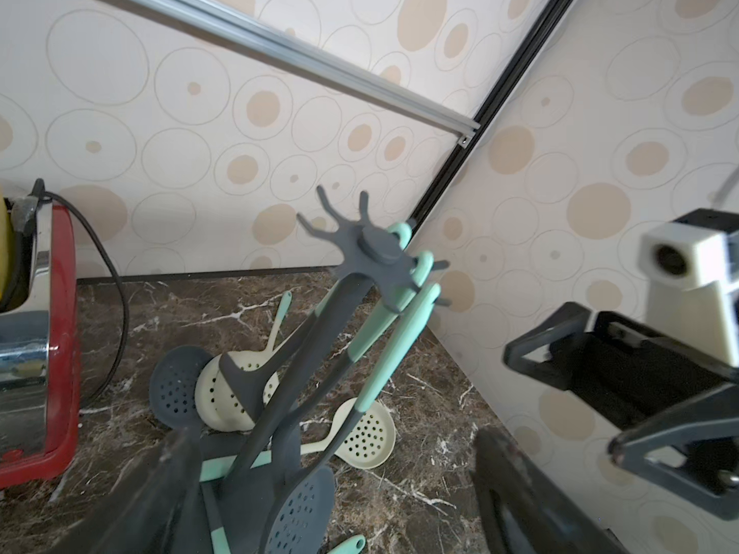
1. Does the teal handle near (x=415, y=318) lie left or right of the jaws?
Right
2. How far should the end effector advance along its axis to be level with the teal handle near (x=415, y=318)?
91 millimeters
